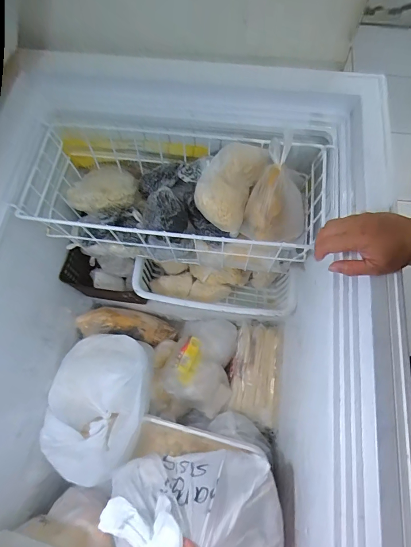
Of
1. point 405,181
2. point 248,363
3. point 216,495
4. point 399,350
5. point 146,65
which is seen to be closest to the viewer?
point 399,350

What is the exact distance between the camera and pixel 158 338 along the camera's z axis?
2.986 feet

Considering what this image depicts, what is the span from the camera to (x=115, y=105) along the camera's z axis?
0.617 meters

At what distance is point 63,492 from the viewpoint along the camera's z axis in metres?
0.758

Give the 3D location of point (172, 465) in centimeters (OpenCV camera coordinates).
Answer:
(-5.9, 34.4, 60.5)

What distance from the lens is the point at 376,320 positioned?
41.8cm

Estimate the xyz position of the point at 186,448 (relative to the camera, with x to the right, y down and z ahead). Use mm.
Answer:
(-40, 366, 707)

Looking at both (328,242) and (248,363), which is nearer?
(328,242)

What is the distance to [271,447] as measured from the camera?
0.745m

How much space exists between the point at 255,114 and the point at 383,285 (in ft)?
1.218

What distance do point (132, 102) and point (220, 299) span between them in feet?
1.532

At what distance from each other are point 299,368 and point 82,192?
0.564 m

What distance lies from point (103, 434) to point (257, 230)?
0.540 meters

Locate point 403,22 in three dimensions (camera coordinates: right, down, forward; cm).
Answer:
(113.6, -144.5, 194.1)

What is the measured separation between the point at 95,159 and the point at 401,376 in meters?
0.661

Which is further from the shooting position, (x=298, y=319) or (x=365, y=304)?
(x=298, y=319)

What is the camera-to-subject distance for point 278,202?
1.843ft

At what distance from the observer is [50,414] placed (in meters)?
0.743

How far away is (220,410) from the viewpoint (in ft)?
2.573

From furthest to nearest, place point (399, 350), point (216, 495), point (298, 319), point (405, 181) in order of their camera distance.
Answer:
point (405, 181) → point (298, 319) → point (216, 495) → point (399, 350)

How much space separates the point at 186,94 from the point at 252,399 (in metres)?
0.670

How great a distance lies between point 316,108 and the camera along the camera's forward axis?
1.888 ft

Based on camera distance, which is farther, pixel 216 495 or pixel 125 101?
pixel 125 101
